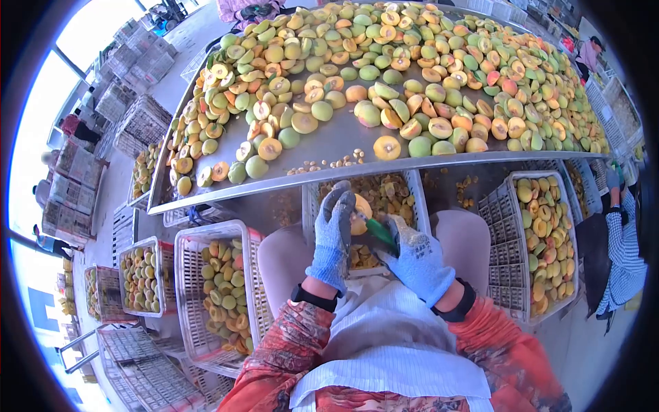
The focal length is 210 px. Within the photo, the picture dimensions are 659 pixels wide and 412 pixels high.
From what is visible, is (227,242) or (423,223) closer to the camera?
(423,223)

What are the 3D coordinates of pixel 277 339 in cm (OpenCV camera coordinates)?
(-7.5, 17.7, 24.7)

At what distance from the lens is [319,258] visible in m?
0.282

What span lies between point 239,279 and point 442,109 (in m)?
0.863

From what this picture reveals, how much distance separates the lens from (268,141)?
51.3cm

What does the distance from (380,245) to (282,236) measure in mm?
241

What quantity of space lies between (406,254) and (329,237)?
0.344ft

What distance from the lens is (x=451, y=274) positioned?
0.788 feet

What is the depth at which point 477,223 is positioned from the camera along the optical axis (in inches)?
15.63

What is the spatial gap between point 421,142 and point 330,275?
351mm

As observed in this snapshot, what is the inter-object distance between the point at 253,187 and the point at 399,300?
0.431 metres

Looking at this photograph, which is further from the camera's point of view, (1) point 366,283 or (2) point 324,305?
(1) point 366,283

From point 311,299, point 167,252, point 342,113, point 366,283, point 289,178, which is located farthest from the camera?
point 167,252

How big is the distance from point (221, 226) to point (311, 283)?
48.1 centimetres

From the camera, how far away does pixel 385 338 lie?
0.956ft

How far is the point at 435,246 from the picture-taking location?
0.274m

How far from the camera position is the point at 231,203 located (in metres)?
0.961

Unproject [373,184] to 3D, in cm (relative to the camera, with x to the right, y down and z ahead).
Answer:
(14.9, -9.7, 74.3)

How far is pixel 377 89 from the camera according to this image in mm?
474

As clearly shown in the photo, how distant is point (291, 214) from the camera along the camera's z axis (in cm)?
90.7

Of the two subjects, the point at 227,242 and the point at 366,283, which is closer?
the point at 366,283

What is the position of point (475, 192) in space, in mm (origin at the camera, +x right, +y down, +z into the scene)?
(652, -84, 799)

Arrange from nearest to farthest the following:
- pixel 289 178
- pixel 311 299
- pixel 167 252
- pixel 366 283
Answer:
pixel 311 299, pixel 289 178, pixel 366 283, pixel 167 252
